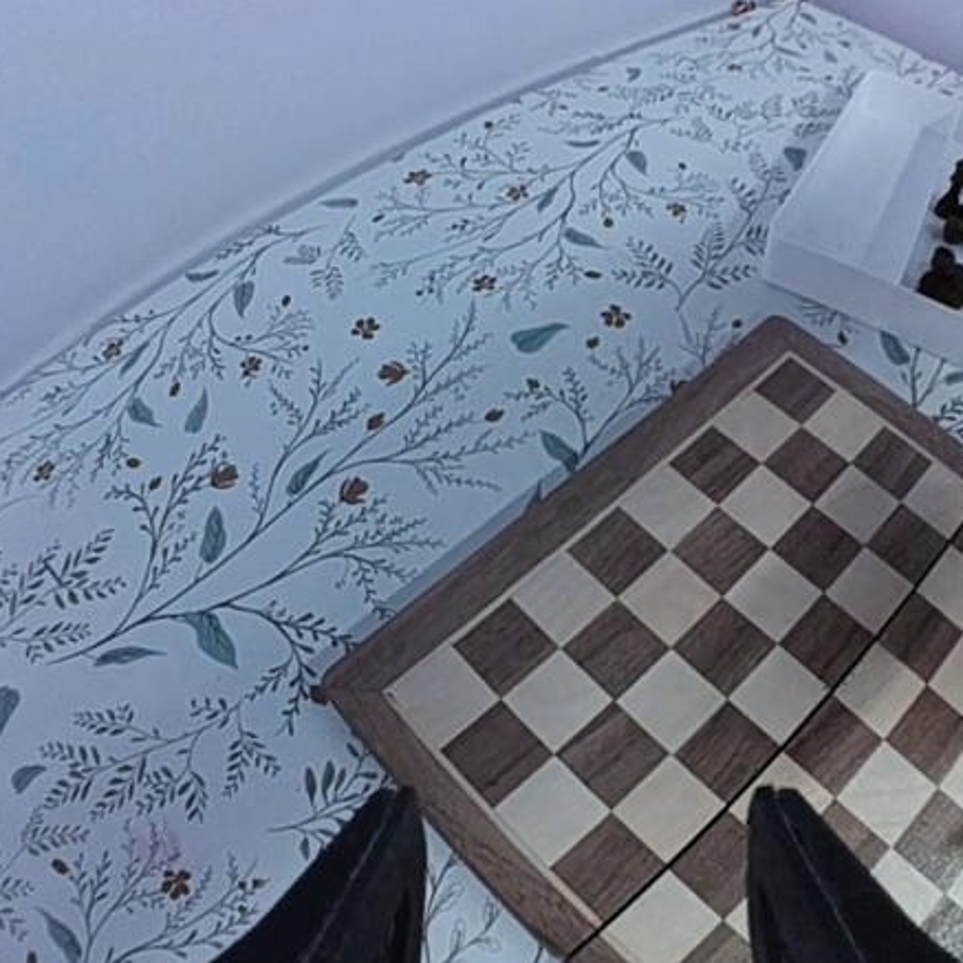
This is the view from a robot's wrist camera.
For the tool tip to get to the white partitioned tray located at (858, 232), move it 18 centimeters right, 1 centimeter up and 41 centimeters forward.
